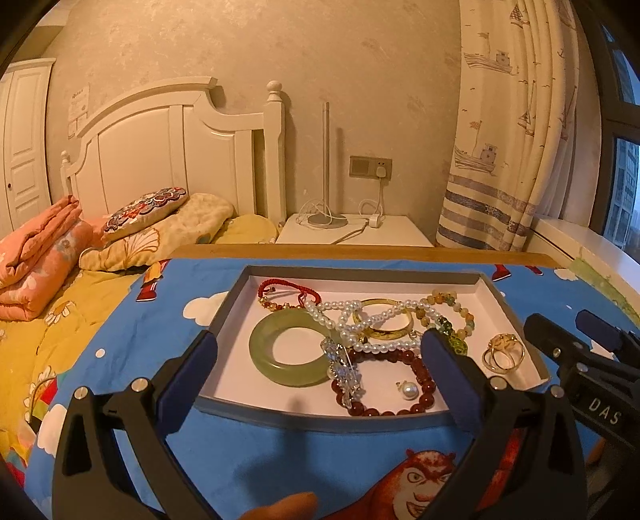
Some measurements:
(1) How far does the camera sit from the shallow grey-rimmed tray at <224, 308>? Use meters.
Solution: 0.217 meters.
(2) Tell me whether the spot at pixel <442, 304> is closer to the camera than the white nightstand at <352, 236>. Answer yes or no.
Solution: Yes.
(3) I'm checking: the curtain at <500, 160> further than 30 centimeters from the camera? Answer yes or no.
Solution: Yes.
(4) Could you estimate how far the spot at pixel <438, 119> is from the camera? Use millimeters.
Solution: 825 millimeters.
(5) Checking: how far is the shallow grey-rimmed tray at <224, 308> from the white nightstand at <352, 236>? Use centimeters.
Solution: 64.7 centimeters.
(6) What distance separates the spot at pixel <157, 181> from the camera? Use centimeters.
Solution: 94.7 centimeters.
